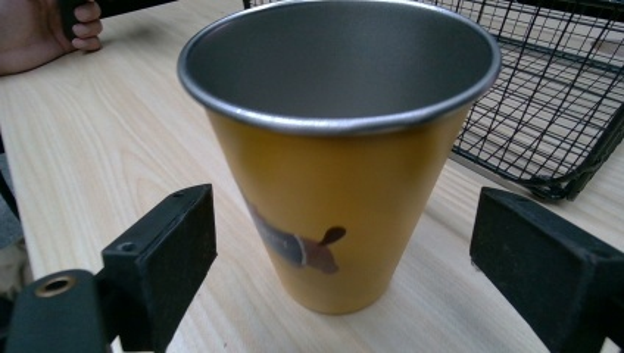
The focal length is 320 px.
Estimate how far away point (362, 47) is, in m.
0.12
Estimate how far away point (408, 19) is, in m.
0.11
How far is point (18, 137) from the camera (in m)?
0.26
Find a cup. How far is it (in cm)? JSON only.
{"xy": [336, 84], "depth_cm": 13.1}
